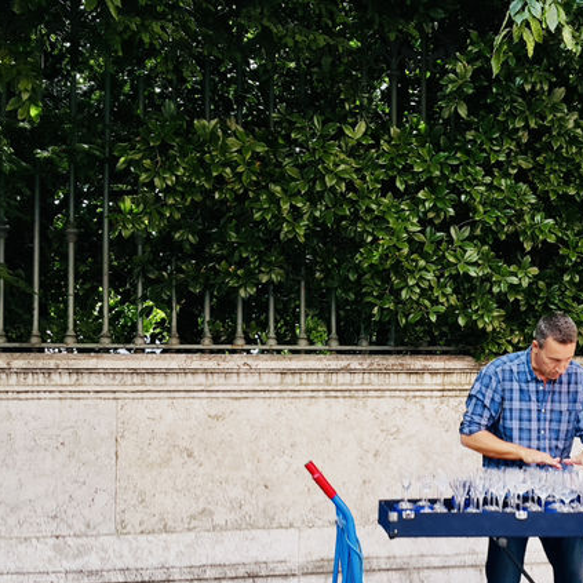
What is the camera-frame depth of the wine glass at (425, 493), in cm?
356.6
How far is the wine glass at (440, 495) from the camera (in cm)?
356.8
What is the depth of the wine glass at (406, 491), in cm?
345.9
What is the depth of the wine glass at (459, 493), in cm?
349.4
